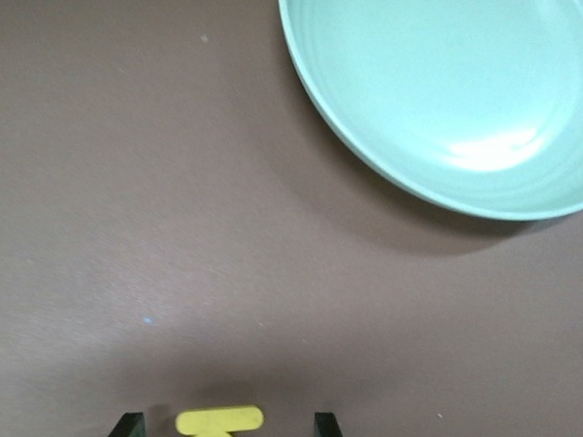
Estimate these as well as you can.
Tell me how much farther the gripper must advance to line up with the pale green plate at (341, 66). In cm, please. 5.5 centimeters.
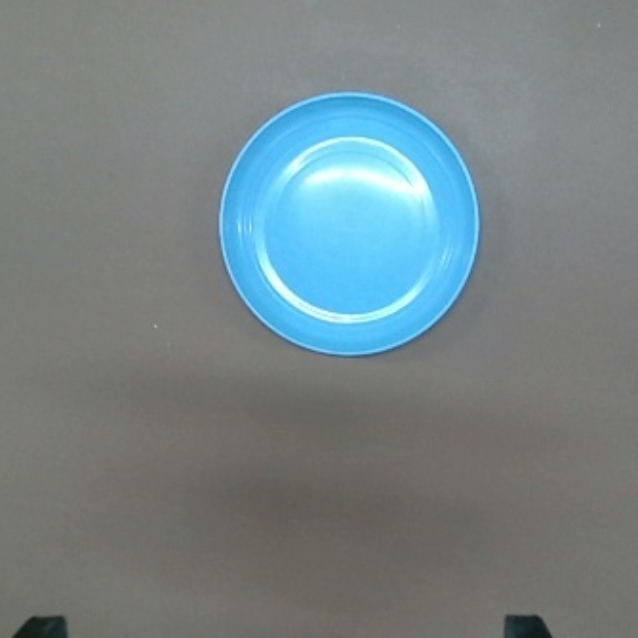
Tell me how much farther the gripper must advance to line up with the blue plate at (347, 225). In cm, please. 42.2 centimeters.
